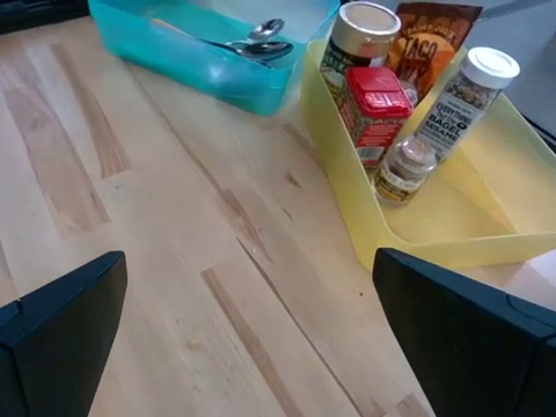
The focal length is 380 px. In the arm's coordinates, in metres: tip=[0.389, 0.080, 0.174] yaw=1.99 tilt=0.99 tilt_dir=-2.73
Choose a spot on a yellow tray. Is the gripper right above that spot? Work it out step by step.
Yellow tray: at (502, 206)
Where the gripper would land: (239, 394)
Gap right in the image ≈ 0.266 m
Gap up in the image ≈ 0.172 m
Image right, in the arm's axes = (cos(yaw), sin(yaw)) = (cos(1.99), sin(1.99)) = (-0.407, 0.913)
Image up, in the arm's axes = (-sin(yaw), cos(yaw)) = (-0.913, -0.407)
Move = gap right · image right + gap up · image up = 0.266 · (-0.407, 0.913) + 0.172 · (-0.913, -0.407) = (-0.265, 0.173) m
Goal = tip + move = (0.389, 0.080) + (-0.265, 0.173) = (0.124, 0.253) m
Distance to move = √((-0.265)² + 0.173²) = 0.316 m
Lined up (within 0.02 m)? 0.316 ≥ 0.02, so no
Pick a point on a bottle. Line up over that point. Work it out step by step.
Bottle: at (489, 68)
Where the gripper would land: (239, 394)
Gap right in the image ≈ 0.216 m
Gap up in the image ≈ 0.237 m
Image right, in the arm's axes = (cos(yaw), sin(yaw)) = (cos(1.99), sin(1.99)) = (-0.407, 0.913)
Image up, in the arm's axes = (-sin(yaw), cos(yaw)) = (-0.913, -0.407)
Move = gap right · image right + gap up · image up = 0.216 · (-0.407, 0.913) + 0.237 · (-0.913, -0.407) = (-0.304, 0.101) m
Goal = tip + move = (0.389, 0.080) + (-0.304, 0.101) = (0.085, 0.181) m
Distance to move = √((-0.304)² + 0.101²) = 0.320 m
Already lined up (within 0.02 m)? 0.320 ≥ 0.02, so no
